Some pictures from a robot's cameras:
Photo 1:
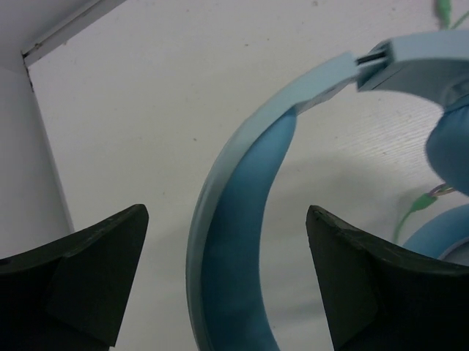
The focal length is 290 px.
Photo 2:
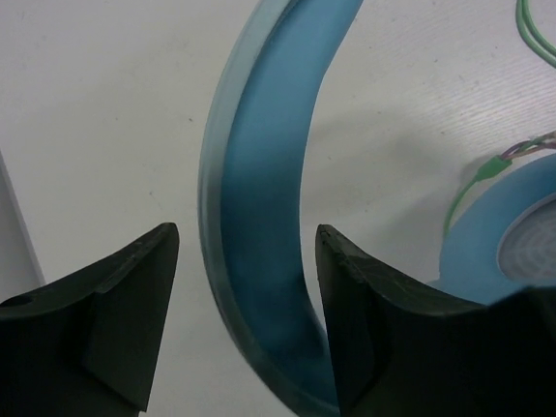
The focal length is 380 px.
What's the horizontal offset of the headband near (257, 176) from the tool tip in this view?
0.5 centimetres to the right
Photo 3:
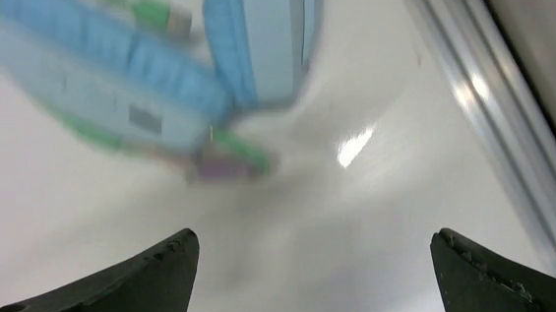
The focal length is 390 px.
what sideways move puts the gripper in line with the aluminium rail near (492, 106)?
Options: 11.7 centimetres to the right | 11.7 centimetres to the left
11.7 centimetres to the right
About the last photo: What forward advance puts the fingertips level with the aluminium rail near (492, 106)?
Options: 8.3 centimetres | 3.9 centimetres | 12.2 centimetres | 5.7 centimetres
12.2 centimetres
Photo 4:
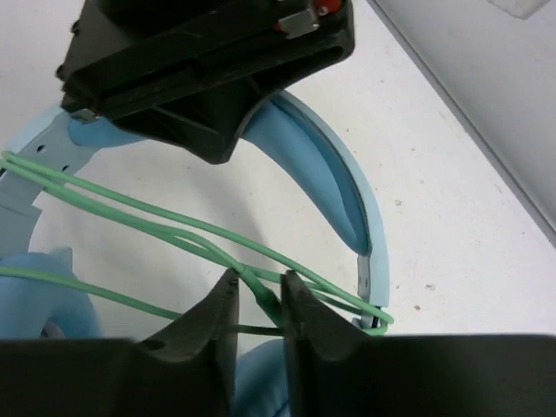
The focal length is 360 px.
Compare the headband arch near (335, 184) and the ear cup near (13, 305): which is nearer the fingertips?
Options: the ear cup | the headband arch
the headband arch
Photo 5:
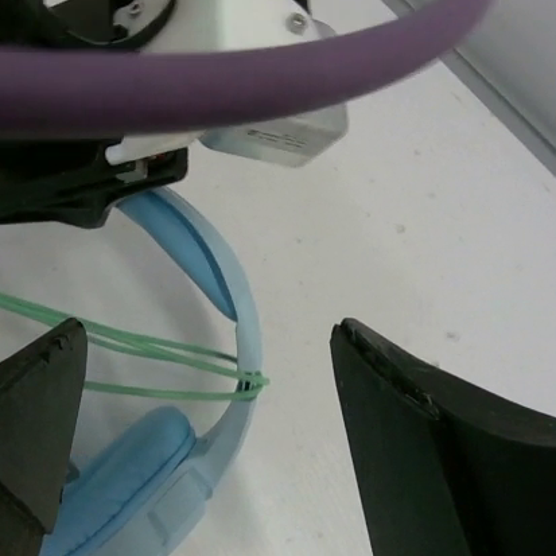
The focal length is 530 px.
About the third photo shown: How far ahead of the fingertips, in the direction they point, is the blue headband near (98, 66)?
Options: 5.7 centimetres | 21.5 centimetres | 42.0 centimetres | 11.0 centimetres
5.7 centimetres
